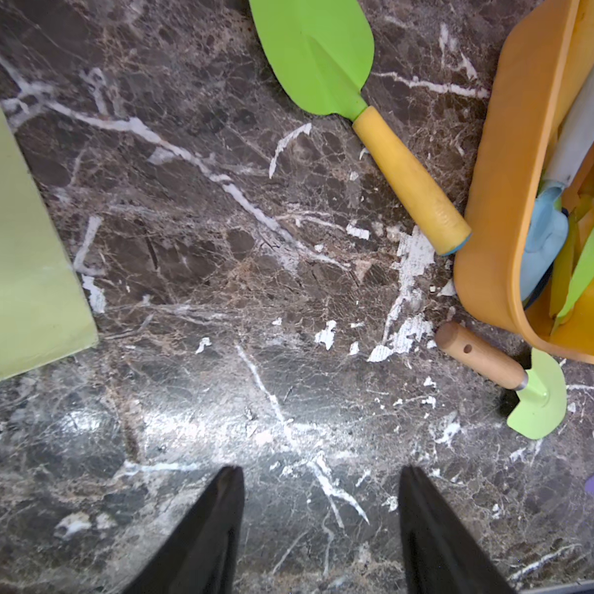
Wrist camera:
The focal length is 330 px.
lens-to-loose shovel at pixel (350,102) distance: 8.3 inches
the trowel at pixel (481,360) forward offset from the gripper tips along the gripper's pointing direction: 5.6 inches
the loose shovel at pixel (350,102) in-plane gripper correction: right 0.7 inches, up 3.8 inches
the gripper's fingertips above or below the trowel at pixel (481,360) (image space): below
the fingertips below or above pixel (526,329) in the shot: below
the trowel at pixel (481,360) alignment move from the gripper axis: right 4.9 inches, down 2.7 inches
